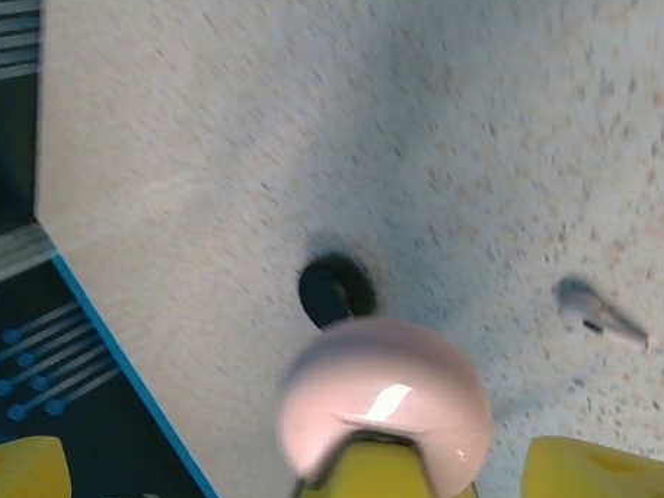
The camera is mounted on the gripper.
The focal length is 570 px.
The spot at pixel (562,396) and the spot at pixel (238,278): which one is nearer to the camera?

the spot at pixel (562,396)

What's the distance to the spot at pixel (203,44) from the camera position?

33.6 cm

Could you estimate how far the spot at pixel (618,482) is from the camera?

7.5 cm

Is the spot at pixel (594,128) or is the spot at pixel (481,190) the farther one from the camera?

the spot at pixel (481,190)

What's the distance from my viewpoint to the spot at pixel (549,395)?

26.5 cm

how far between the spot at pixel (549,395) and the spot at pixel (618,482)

20.3 cm

